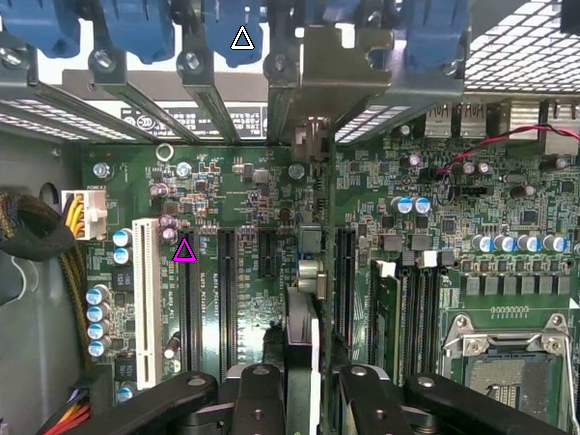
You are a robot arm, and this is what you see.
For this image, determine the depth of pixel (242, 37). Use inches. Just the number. 3.1
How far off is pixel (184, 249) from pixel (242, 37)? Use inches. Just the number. 5.3
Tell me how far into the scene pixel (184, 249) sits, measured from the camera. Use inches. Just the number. 7.7
